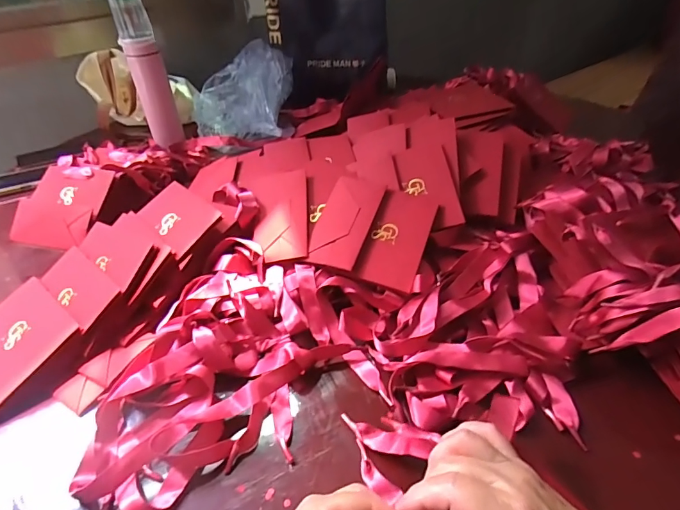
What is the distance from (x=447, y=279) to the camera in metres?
0.488

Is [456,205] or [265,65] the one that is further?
[265,65]

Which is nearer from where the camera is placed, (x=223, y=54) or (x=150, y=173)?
(x=150, y=173)

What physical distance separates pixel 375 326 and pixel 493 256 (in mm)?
175

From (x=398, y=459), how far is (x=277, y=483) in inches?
4.11

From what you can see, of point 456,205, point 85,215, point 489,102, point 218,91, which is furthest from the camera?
point 218,91

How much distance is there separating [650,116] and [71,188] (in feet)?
5.202

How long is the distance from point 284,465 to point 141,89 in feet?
2.639

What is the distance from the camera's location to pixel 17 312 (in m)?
0.491

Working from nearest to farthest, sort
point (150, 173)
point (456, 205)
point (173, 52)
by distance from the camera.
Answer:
1. point (456, 205)
2. point (150, 173)
3. point (173, 52)

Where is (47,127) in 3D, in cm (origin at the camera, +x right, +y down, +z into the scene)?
(-82.9, -36.2, 117.9)

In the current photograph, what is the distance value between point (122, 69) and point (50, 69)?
366 millimetres

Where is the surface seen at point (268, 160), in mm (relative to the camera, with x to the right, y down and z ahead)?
(-116, -155, 681)

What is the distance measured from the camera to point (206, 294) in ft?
1.567

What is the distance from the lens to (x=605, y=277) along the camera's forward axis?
1.416 feet

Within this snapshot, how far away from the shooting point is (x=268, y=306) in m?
0.476

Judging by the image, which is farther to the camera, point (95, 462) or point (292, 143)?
point (292, 143)

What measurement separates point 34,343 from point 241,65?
714 mm

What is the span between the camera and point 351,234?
0.516m

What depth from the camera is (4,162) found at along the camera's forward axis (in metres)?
1.131

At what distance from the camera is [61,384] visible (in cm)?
43.7

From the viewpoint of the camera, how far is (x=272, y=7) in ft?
3.323

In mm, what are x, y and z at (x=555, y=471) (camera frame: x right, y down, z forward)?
(188, 188, 362)
